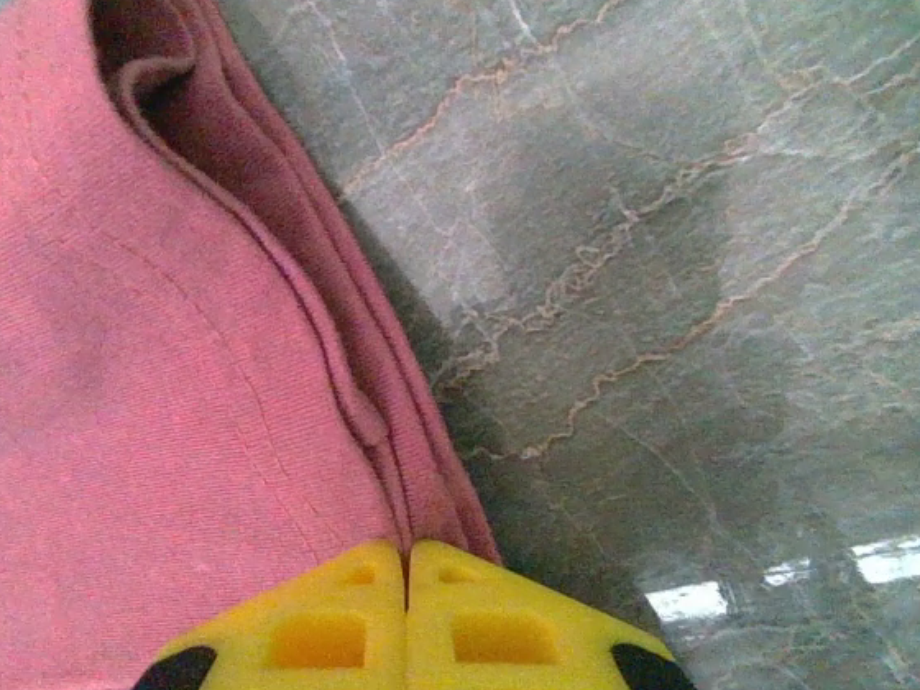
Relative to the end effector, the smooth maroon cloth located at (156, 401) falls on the left.
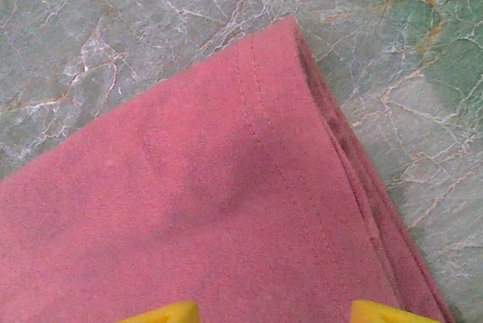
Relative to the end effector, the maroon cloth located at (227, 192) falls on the left.
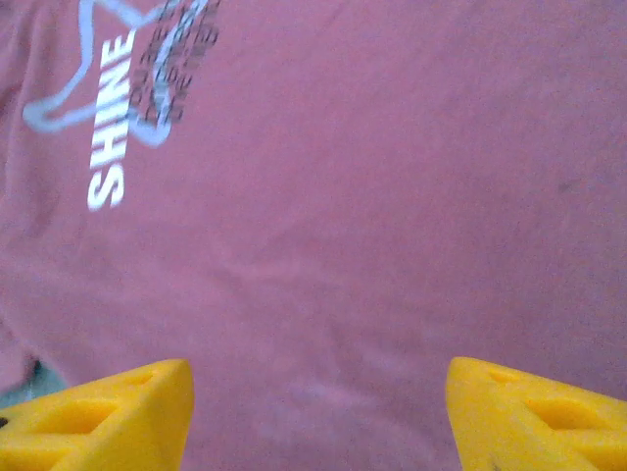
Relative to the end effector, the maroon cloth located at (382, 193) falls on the right.
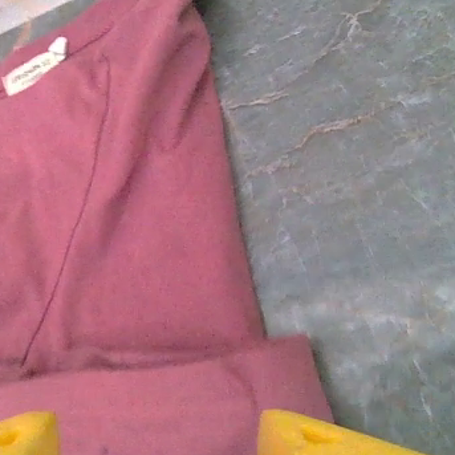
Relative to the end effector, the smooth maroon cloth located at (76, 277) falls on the left.
